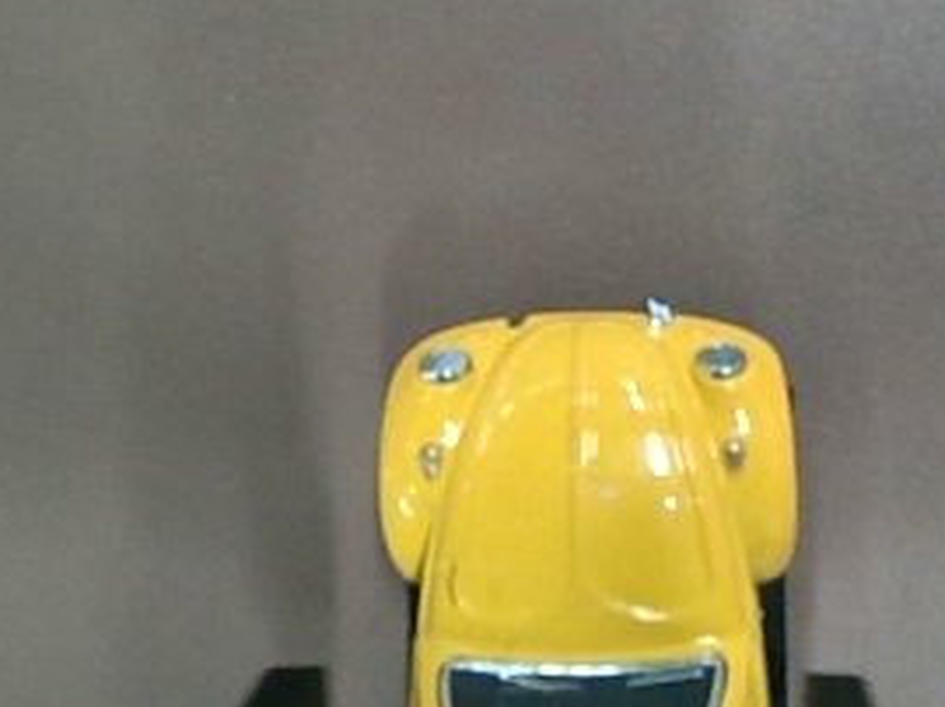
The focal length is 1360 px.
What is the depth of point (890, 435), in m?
0.168
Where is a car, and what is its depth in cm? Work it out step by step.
Location: (589, 467)
Opposite edges: (411, 691), (782, 691)
Apparent size = 782 - 411 = 371 px
True size ~ 4.0 cm
Distance from the camera = focal length * true size / apparent size = 1360 * 4.0 / 371 = 14.7 cm
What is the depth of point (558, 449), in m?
0.144
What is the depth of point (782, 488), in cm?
15.2
